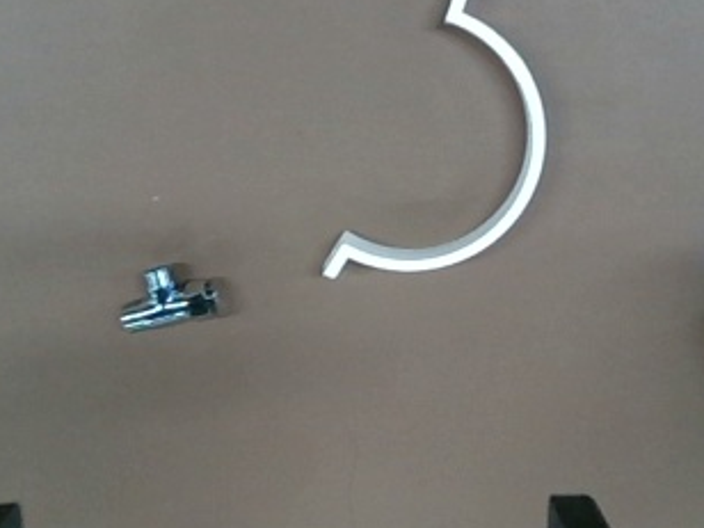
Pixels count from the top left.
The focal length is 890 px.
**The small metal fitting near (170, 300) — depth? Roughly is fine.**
56 centimeters

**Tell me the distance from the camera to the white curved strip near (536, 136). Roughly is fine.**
52 centimeters

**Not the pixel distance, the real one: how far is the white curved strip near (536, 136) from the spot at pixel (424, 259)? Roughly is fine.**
10 centimeters

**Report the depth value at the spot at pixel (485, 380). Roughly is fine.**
58 centimeters

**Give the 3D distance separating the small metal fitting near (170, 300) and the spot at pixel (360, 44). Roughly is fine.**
20 centimeters

